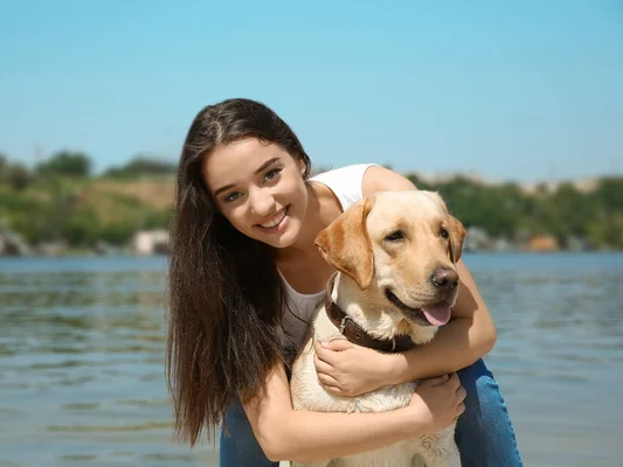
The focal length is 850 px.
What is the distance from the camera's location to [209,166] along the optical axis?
3.65 metres

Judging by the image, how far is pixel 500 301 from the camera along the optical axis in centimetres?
1850

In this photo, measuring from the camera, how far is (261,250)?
4.05 meters

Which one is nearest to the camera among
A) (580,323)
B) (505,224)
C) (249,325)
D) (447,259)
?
(447,259)

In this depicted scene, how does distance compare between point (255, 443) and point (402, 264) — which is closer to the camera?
point (402, 264)

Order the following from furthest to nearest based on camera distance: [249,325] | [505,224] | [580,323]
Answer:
[505,224]
[580,323]
[249,325]

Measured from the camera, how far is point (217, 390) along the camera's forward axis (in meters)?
3.83

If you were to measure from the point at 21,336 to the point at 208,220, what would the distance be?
9.36 metres

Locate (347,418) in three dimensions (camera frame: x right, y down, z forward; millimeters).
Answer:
(141, 722, 3301)

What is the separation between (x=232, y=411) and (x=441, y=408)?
117cm

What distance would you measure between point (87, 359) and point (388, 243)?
24.4 feet

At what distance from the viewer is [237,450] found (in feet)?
13.4

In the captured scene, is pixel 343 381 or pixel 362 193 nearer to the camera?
pixel 343 381

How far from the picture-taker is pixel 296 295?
3.96m

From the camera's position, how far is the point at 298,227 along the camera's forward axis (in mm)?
3685

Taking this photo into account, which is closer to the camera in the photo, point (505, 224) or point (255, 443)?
point (255, 443)

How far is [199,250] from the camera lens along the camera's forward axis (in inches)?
149

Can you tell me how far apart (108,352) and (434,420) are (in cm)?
783

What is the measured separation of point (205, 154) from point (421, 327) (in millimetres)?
1185

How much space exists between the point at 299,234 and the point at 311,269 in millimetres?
234

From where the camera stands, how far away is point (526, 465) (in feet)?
17.4

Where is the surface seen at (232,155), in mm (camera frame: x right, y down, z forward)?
(-338, -331, 3597)

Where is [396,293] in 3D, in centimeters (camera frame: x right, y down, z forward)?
(32, 22, 315)
